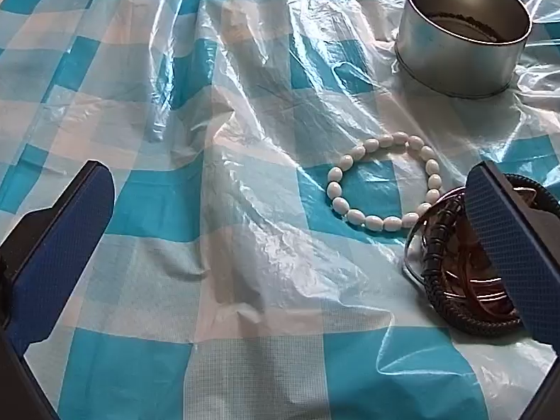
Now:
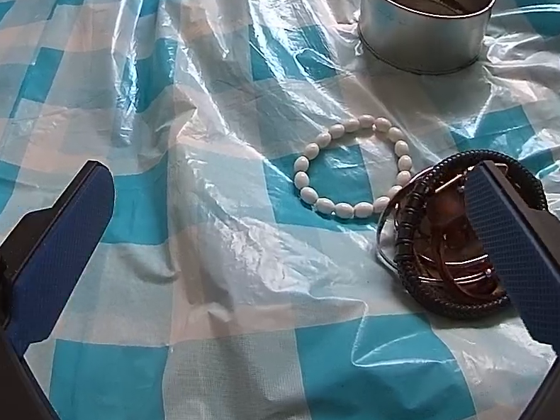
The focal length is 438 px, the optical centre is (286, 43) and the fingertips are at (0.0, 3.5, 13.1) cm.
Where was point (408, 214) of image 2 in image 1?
[440, 231]
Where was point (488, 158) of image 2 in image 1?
[518, 183]
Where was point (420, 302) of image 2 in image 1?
[443, 317]
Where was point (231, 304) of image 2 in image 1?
[262, 305]
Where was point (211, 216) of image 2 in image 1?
[246, 218]
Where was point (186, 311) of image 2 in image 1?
[213, 310]
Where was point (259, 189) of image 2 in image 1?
[293, 195]
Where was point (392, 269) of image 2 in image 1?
[418, 284]
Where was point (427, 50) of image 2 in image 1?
[462, 73]
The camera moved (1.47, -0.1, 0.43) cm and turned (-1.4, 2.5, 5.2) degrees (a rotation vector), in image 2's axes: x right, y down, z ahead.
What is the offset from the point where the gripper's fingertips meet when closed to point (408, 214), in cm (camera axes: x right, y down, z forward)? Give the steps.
Match in image 1: (440, 231)
Lens distortion: too large to triangulate
Depth by eye ≈ 17.5 cm
Right of the camera ≈ 5.3 cm
Down from the camera ≈ 7.5 cm
Offset = (right, down, depth) - fingertips = (5.3, 7.5, 17.5) - (0.0, 3.5, 13.1) = (5.3, 4.0, 4.4) cm
Between the fingers? no
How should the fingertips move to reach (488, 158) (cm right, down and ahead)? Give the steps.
Match in image 1: (518, 183)
Lens distortion: too large to triangulate
Depth by eye ≈ 18.3 cm
Right of the camera ≈ 9.4 cm
Down from the camera ≈ 5.4 cm
Offset = (right, down, depth) - fingertips = (9.4, 5.4, 18.3) - (0.0, 3.5, 13.1) = (9.4, 1.9, 5.2) cm
Between the fingers? no
